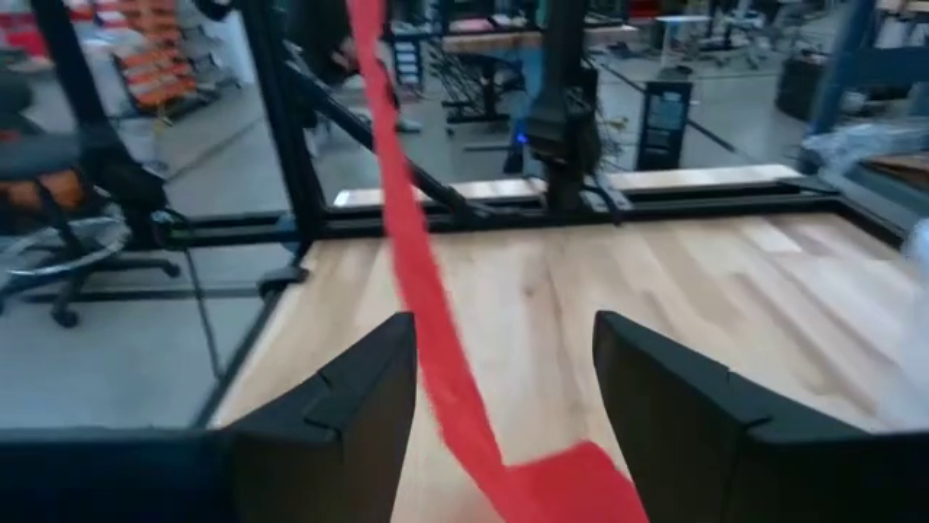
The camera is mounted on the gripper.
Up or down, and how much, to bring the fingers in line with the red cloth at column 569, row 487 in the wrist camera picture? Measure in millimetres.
Down 204 mm.
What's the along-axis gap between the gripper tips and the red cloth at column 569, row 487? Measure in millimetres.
150 mm.
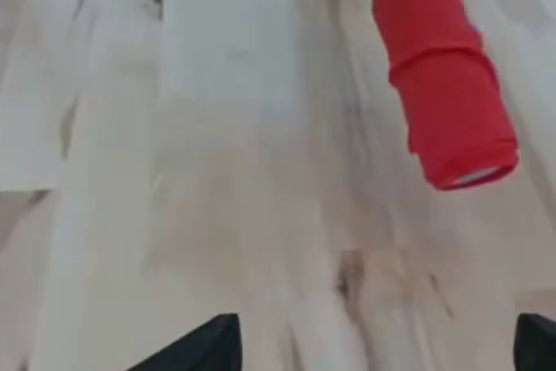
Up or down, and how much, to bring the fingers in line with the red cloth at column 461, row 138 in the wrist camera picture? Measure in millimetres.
Up 24 mm.
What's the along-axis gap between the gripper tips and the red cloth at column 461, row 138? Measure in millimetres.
127 mm.
